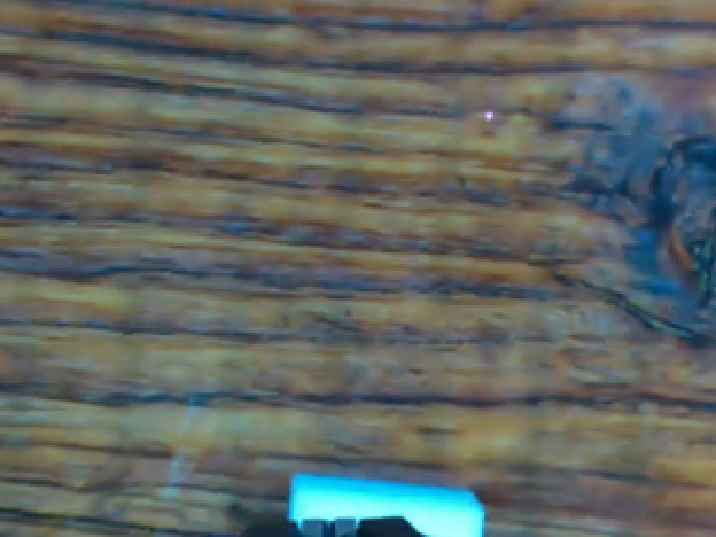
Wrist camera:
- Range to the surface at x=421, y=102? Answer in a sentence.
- From the viewpoint of this photo, the surface at x=421, y=102 is 0.405 metres away.
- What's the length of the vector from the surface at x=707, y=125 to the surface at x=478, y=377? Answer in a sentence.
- In the real scene, the surface at x=707, y=125 and the surface at x=478, y=377 are separated by 0.135 metres, point to point.
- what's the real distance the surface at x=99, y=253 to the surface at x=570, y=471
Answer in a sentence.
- The distance from the surface at x=99, y=253 to the surface at x=570, y=471 is 0.202 metres.
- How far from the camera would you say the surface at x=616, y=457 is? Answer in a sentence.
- Relative to the camera, the surface at x=616, y=457 sits at a depth of 0.411 metres.
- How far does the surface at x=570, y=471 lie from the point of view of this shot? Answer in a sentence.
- In this image, the depth of the surface at x=570, y=471 is roughly 0.410 metres.
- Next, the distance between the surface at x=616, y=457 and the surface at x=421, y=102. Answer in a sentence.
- The distance separating the surface at x=616, y=457 and the surface at x=421, y=102 is roughly 0.160 metres.
